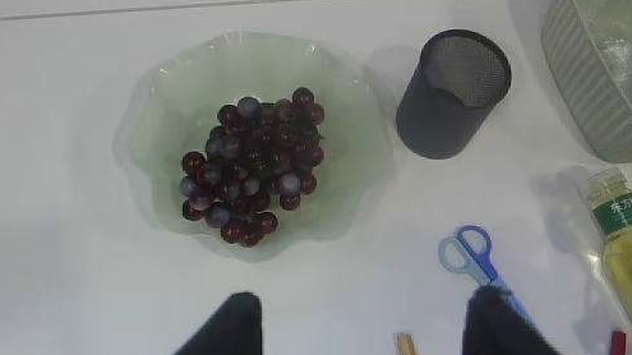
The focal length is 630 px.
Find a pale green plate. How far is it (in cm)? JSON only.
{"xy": [263, 65], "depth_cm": 60.0}
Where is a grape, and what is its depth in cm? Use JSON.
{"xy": [289, 183], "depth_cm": 51.5}
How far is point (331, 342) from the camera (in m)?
0.534
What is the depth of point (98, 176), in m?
0.563
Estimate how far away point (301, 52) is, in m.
0.597
